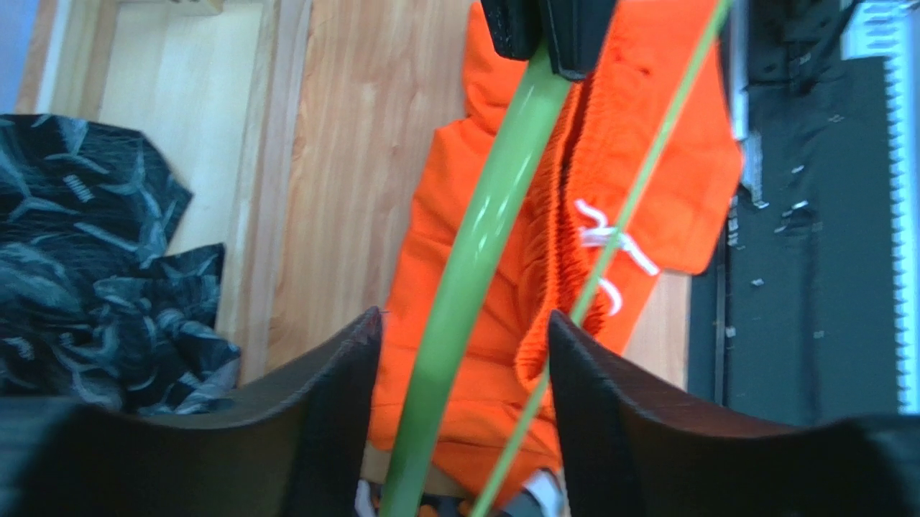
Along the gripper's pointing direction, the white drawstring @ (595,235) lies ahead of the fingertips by 15.4cm.
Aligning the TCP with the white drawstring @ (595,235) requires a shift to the right.
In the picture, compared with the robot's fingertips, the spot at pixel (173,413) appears lower.
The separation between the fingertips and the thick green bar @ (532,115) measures 7.1cm.
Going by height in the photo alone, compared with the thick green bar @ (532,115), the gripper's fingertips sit lower.
